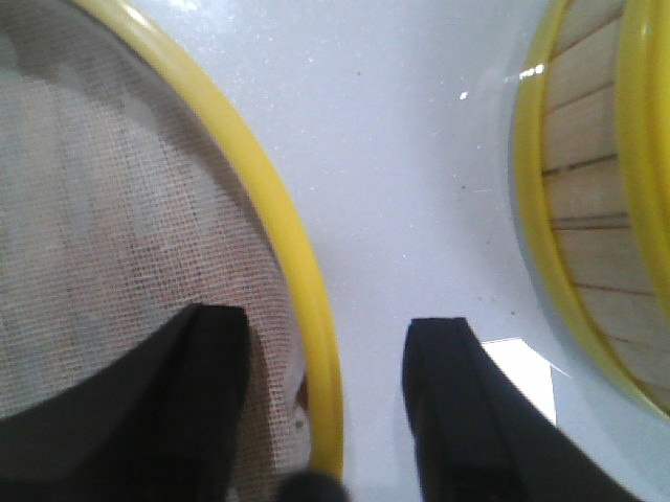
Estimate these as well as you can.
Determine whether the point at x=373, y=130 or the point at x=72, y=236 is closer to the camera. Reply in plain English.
In this photo, of the point at x=373, y=130 and the point at x=72, y=236, the one closer to the camera is the point at x=72, y=236.

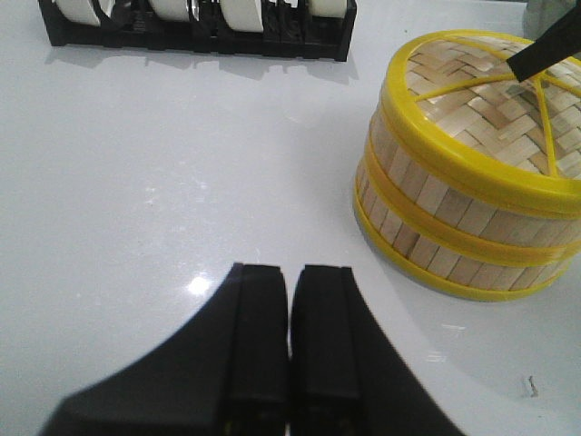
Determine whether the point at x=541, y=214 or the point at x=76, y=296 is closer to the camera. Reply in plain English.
In this photo, of the point at x=541, y=214 and the point at x=76, y=296, the one closer to the camera is the point at x=541, y=214.

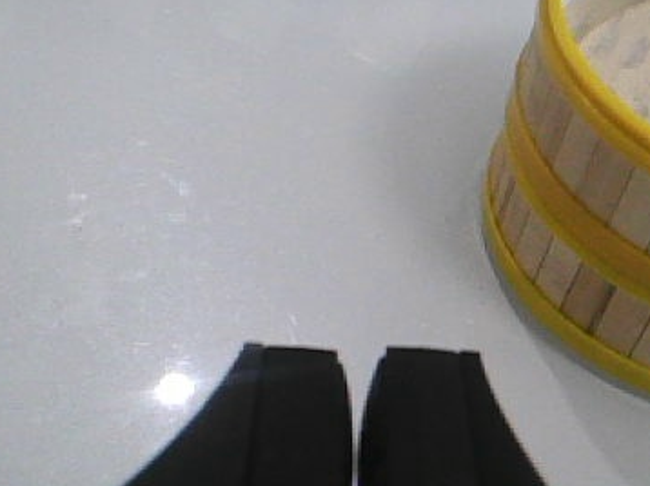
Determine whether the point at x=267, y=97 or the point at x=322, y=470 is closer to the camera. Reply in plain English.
In this photo, of the point at x=267, y=97 and the point at x=322, y=470, the one closer to the camera is the point at x=322, y=470.

